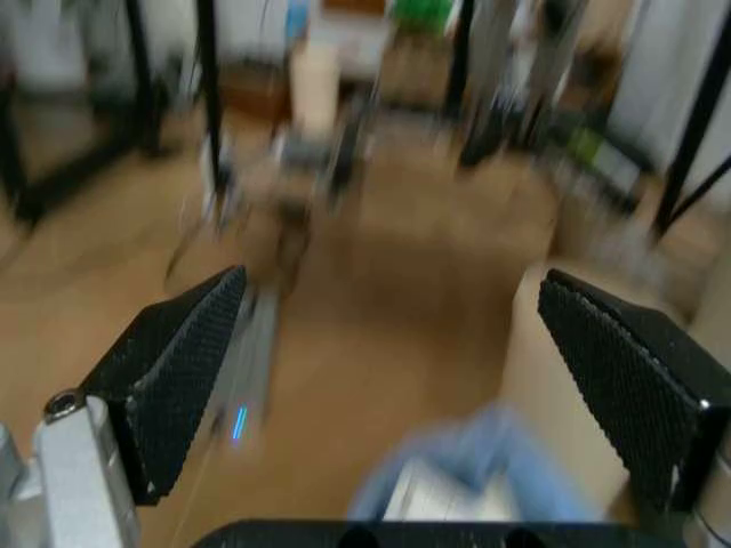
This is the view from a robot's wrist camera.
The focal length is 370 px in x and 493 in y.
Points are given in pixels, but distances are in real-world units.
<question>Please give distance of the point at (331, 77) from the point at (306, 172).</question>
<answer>0.52 m</answer>
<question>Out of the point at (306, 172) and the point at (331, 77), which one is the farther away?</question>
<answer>The point at (331, 77)</answer>
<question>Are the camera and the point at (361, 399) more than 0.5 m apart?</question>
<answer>Yes</answer>
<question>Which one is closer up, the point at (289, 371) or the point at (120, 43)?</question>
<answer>The point at (289, 371)</answer>
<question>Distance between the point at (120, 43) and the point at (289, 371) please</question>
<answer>2.34 m</answer>
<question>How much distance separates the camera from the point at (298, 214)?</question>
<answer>1.25 m</answer>
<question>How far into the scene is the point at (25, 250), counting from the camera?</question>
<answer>0.98 m</answer>
